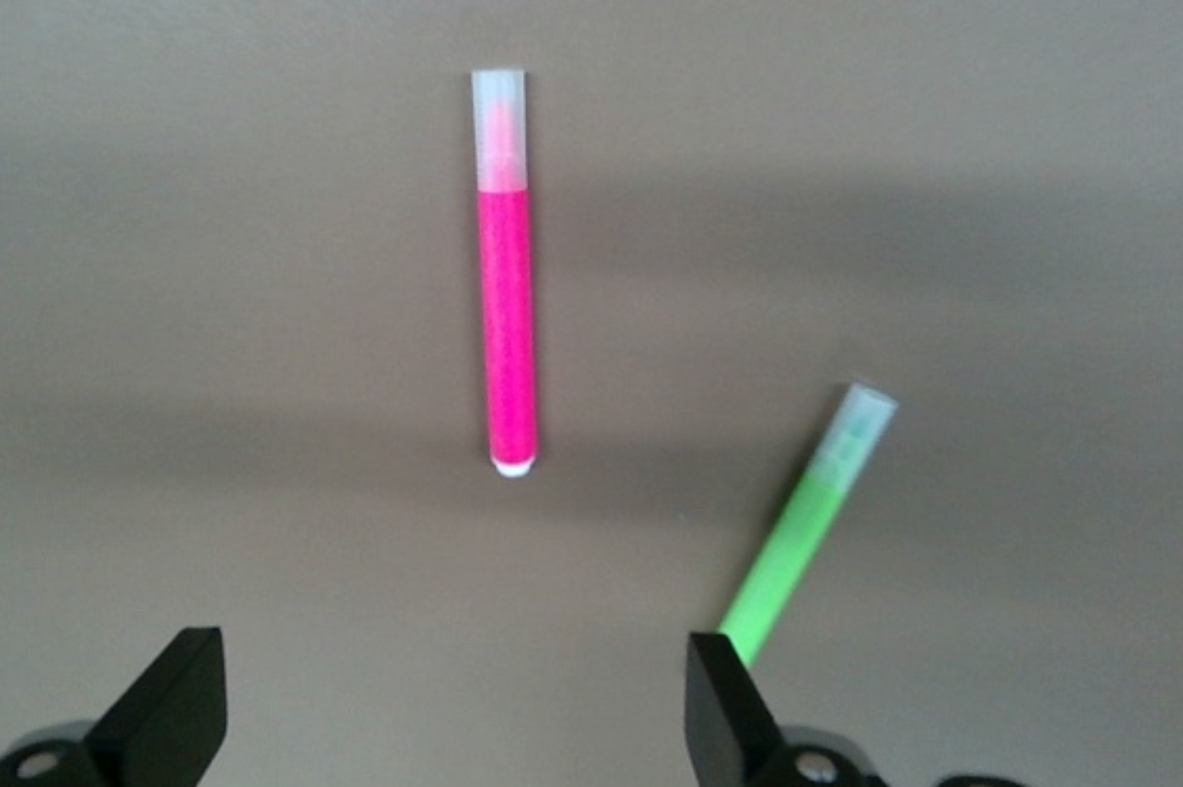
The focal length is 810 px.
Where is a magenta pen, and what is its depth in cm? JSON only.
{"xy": [507, 294], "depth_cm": 25.8}
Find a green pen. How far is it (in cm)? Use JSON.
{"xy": [805, 530], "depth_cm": 28.4}
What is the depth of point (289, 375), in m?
0.283
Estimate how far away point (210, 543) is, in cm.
30.7
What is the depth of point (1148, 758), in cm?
32.3
